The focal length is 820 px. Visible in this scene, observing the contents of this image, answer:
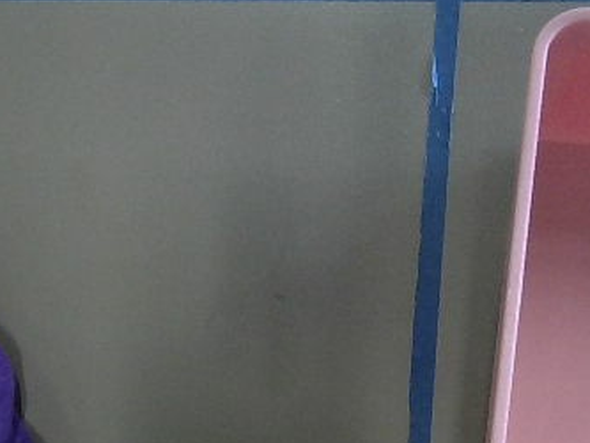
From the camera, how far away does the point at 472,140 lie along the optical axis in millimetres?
357

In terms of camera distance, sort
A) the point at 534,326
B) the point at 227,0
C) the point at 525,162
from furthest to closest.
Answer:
the point at 227,0, the point at 534,326, the point at 525,162

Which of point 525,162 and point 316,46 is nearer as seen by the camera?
point 525,162

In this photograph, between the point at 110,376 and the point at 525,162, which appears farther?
the point at 110,376

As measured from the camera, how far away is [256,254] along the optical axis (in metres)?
0.361

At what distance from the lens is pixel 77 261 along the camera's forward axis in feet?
1.222

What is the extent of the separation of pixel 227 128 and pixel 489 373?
0.513 feet

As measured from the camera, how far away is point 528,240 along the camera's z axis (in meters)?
0.343

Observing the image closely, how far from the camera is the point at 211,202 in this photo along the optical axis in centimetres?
36.8

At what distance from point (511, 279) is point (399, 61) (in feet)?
0.503

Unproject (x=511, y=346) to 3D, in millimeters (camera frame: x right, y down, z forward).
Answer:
(63, 37, 239)

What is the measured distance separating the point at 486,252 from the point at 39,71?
0.222 meters

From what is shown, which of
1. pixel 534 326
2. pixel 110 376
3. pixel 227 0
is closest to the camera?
pixel 534 326

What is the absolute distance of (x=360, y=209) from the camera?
0.358 m

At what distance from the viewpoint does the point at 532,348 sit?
0.335 metres

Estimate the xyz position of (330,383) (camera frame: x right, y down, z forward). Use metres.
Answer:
(0.015, 0.069, 0.346)

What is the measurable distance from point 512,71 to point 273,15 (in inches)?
4.27

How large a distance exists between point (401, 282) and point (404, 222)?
0.026m

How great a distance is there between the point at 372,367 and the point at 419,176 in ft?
0.277

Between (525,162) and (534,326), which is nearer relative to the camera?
(525,162)

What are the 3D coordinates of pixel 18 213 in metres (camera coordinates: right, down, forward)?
(-0.129, -0.004, 0.381)

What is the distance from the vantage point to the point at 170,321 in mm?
361

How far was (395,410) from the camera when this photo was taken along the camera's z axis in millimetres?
340
